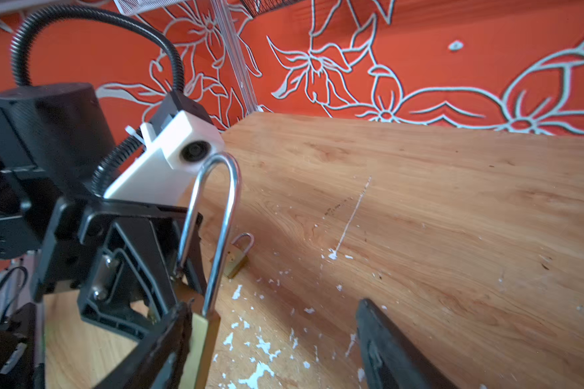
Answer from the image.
Q1. If the gripper moves 0.08 m straight forward, do its fingertips overshoot the position level with the smaller padlock seen at (236, 255)? True or false?
A1. false

Q2. Would the gripper's fingertips pass the brass padlock seen at (205, 321) on a forward move of 0.024 m? True or false?
A2. true

Q3. Tell me if the fingertips are on the left or right side of the brass padlock seen at (205, 321) as seen in the image.
A3. right

Q4. Is the smaller padlock seen at (236, 255) to the right or left of the gripper in the image?
A4. left

